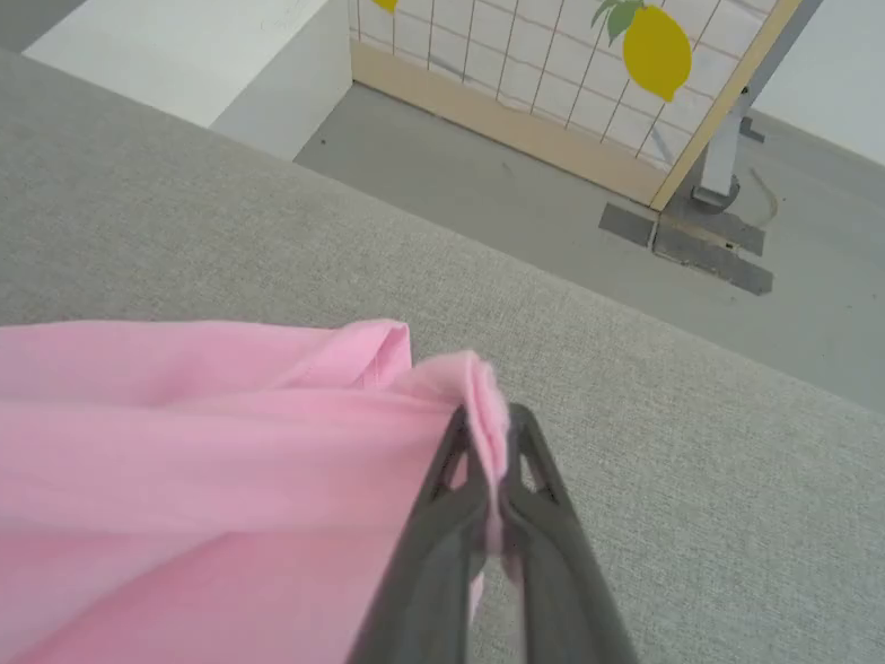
(1) If you measured the yellow lemon located at x=658, y=47 with a tape, what would you get along its longest side, in cm?
Solution: 12.3 cm
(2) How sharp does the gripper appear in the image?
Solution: It appears blurry.
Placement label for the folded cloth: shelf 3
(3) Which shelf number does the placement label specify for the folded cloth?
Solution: The label specifies shelf 3.
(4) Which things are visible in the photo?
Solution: Fabric, gripper, grey surface, patterned panel, floor
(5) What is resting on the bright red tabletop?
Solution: The surface is grey, not red; fabric rests on it.
